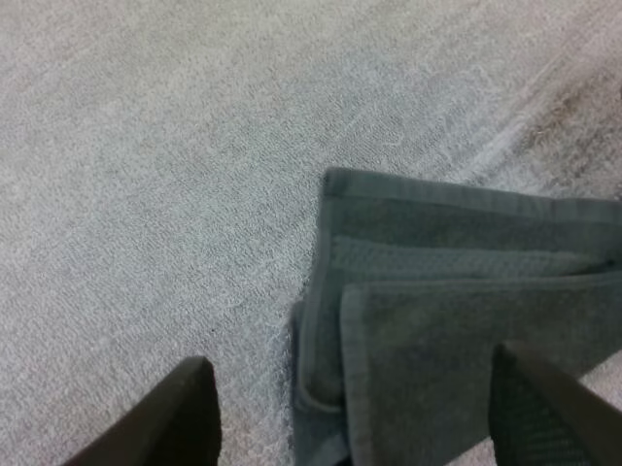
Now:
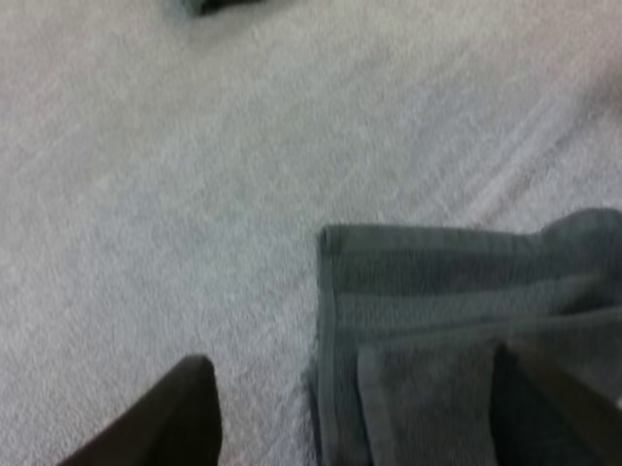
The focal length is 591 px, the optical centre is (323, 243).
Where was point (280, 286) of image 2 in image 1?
[280, 224]
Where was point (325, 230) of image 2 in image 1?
[328, 172]
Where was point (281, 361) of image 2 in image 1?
[276, 295]
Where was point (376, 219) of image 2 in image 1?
[379, 165]
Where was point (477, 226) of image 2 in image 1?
[480, 180]
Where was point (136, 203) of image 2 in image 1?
[141, 131]
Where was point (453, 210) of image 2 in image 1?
[456, 161]
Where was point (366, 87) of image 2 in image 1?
[380, 32]
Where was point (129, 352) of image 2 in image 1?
[128, 276]
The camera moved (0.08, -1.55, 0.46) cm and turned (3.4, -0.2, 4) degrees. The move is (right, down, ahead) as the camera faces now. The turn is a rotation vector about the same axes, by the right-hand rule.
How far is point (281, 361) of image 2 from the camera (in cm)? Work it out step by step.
Match in image 1: (276, 295)
Lens distortion: small
With the camera's turn undone = (276, 295) rotated by (-3.4, 0.2, -4) degrees = (283, 334)
Parallax in y = 334 - 361 = -27 px
Pixels from centre = 334 - 243 = 91 px
Depth = (focal length * move down - pixels from centre * move ahead) / parallax = (591 * (-1.55) - 91 * 0.46) / (-27) = (-916.05 - 41.86) / (-27) = -957.91 / (-27) = 35.5 cm
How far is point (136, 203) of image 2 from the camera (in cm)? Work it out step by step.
Match in image 1: (141, 131)
Lens distortion: small
With the camera's turn undone = (141, 131) rotated by (-3.4, 0.2, -4) degrees = (139, 180)
Parallax in y = 180 - 203 = -23 px
Pixels from centre = 180 - 243 = -63 px
Depth = (focal length * move down - pixels from centre * move ahead) / parallax = (591 * (-1.55) - (-63) * 0.46) / (-23) = (-916.05 - (-28.98)) / (-23) = -887.07 / (-23) = 38.6 cm
